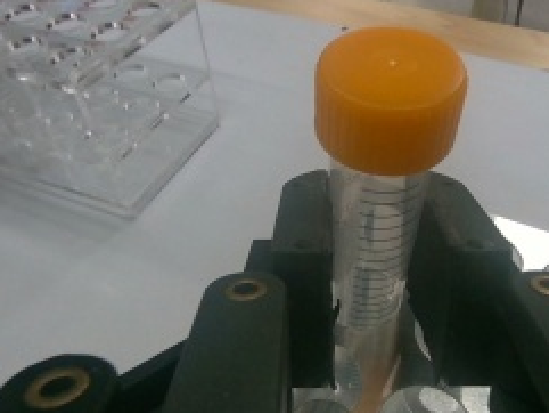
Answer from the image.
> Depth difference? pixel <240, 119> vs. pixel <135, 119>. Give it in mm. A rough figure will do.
58 mm
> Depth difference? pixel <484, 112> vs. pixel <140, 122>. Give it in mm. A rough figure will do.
47 mm
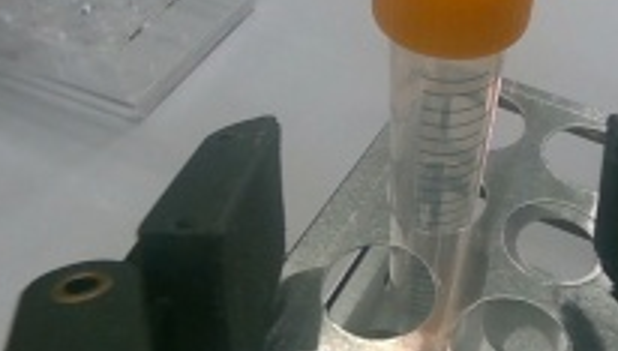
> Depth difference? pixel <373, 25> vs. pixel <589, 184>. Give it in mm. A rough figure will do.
66 mm
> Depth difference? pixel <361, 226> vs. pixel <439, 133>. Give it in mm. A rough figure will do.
21 mm
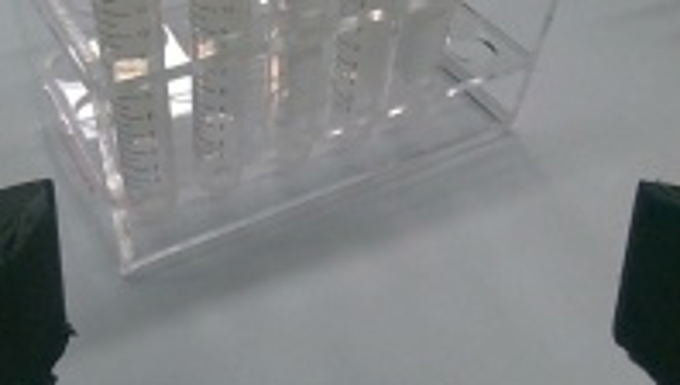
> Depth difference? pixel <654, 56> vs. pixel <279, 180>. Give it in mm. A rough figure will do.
95 mm
